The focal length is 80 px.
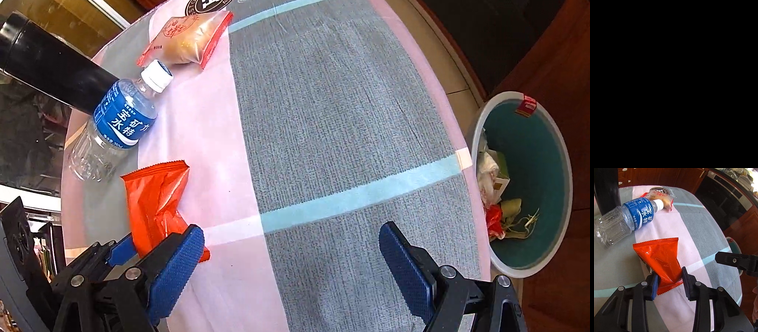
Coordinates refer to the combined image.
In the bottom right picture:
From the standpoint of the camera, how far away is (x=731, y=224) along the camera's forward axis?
534 millimetres

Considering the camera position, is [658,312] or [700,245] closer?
[658,312]

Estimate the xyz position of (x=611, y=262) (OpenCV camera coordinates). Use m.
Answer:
(-0.123, 0.024, 0.109)

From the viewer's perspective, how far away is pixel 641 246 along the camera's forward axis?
10.5 cm

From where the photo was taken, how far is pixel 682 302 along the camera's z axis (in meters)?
0.126

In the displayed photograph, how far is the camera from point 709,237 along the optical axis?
8.78 inches

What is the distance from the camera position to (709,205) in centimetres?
68.6

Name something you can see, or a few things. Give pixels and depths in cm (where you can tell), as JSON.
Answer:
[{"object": "empty water bottle", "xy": [625, 221]}, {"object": "clear pastry packet", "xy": [660, 196]}, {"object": "checked tablecloth", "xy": [698, 224], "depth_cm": 22.7}, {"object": "red snack packet", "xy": [660, 256], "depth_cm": 11.0}]

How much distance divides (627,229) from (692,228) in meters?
0.168

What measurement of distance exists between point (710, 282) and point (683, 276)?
10.3cm

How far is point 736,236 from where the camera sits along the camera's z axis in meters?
0.520

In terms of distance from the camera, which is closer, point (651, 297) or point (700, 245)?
point (651, 297)

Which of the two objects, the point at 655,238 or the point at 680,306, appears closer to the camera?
the point at 680,306

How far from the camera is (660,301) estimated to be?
115 millimetres

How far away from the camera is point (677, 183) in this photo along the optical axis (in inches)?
37.95

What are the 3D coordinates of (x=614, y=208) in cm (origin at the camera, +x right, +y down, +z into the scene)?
(-10.4, -7.2, 8.8)

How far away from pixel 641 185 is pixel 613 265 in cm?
33.3

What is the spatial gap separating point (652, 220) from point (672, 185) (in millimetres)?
1333
